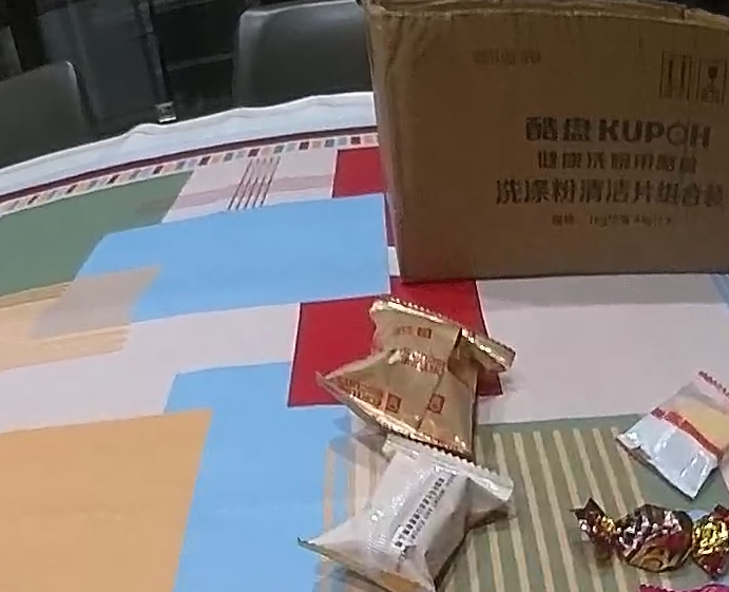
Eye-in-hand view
Out of point [59, 37] and point [34, 262], which one is the farther away? -> Point [59, 37]
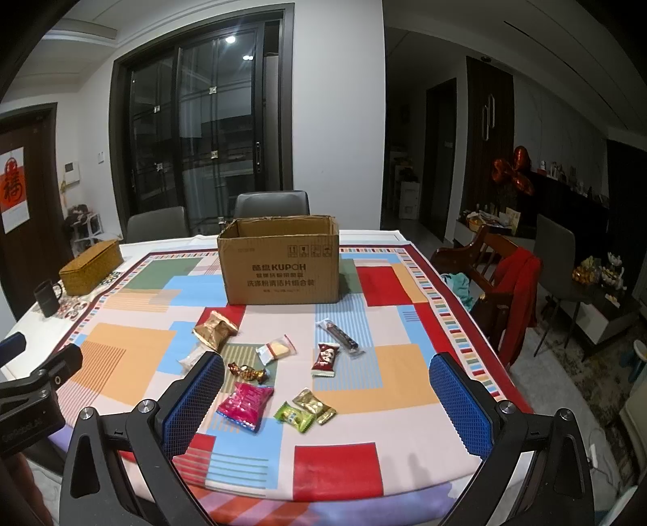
Out of point [160, 102] and point [315, 485], which one is the farther away? -> Point [160, 102]
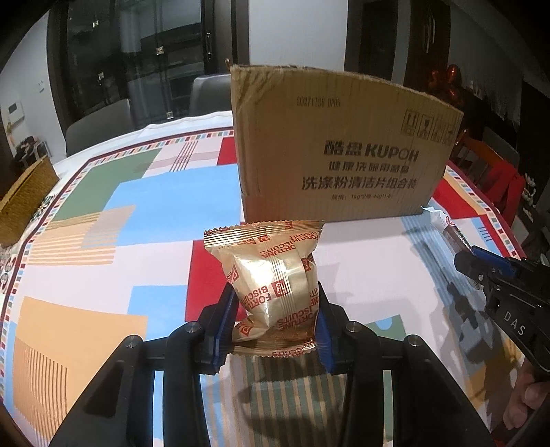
Out of point [291, 374] and point [327, 268], which one is the farther away? -> Point [327, 268]
